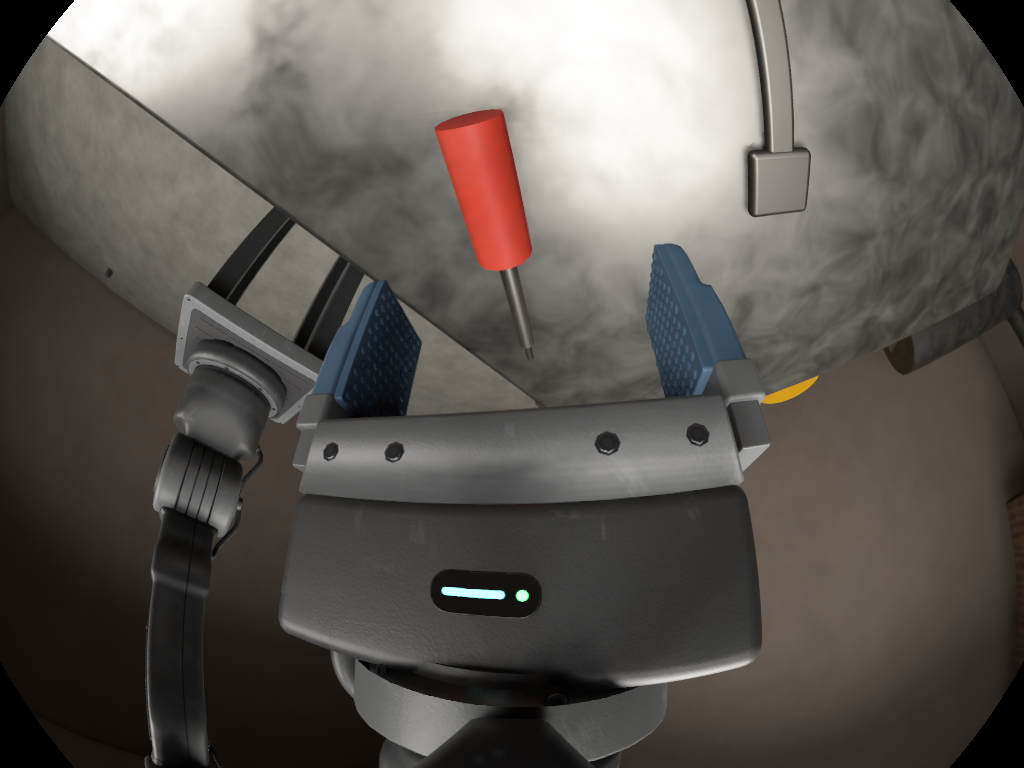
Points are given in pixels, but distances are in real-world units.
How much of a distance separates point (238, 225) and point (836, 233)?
68.08 inches

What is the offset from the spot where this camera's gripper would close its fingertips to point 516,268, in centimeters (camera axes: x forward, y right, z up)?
(9.4, -0.1, 4.3)

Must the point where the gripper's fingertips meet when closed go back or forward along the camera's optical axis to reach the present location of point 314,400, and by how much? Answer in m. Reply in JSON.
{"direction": "back", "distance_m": 0.037}

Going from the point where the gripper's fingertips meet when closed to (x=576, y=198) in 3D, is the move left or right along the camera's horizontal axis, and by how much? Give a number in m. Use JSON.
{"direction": "right", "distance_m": 0.036}

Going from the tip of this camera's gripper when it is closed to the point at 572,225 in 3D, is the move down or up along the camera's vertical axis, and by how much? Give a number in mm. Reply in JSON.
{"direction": "up", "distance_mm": 71}

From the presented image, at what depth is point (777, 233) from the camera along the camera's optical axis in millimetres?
191

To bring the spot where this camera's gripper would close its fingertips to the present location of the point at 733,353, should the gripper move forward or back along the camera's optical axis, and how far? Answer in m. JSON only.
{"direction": "back", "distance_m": 0.053}

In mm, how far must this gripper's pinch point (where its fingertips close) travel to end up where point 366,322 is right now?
57

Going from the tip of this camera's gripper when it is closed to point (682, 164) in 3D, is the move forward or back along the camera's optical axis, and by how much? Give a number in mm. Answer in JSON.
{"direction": "forward", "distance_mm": 38}

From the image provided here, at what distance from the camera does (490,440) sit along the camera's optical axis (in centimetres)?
6.8

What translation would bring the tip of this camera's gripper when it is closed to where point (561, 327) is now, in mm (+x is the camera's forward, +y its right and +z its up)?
(167, 38, 16)

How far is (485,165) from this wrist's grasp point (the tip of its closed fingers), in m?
0.08

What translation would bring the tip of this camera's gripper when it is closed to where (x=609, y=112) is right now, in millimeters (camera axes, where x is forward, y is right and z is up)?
(18, 49, 115)

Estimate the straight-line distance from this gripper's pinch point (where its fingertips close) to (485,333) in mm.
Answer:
180

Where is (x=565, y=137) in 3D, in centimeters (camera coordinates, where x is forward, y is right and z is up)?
(16.1, 3.0, 13.8)

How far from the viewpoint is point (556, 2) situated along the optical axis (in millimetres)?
95

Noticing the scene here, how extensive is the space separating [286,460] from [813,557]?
10.754 ft

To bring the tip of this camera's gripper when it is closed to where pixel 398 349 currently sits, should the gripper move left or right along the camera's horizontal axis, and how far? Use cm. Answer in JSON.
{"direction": "left", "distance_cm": 4.7}

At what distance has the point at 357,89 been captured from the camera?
0.431 ft
